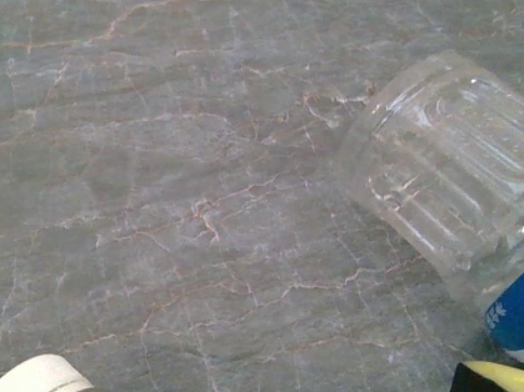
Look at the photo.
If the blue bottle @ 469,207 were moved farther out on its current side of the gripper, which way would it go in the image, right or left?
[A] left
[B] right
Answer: [B] right
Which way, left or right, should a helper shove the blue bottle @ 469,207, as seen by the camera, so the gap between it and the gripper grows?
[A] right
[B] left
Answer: [A] right
